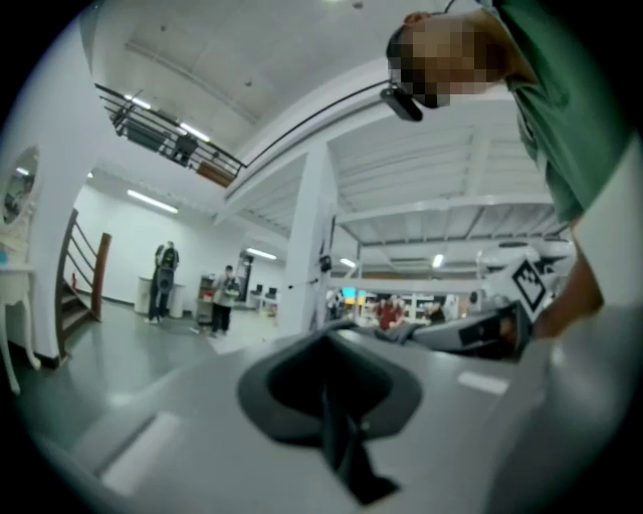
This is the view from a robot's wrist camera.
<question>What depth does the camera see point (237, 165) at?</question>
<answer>~310.5 cm</answer>
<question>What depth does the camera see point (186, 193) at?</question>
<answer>~213.3 cm</answer>
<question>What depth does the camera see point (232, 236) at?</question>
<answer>~394.0 cm</answer>
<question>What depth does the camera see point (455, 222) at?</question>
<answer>~78.6 cm</answer>
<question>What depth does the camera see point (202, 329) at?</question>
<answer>~233.2 cm</answer>
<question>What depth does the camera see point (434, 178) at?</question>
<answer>~157.9 cm</answer>
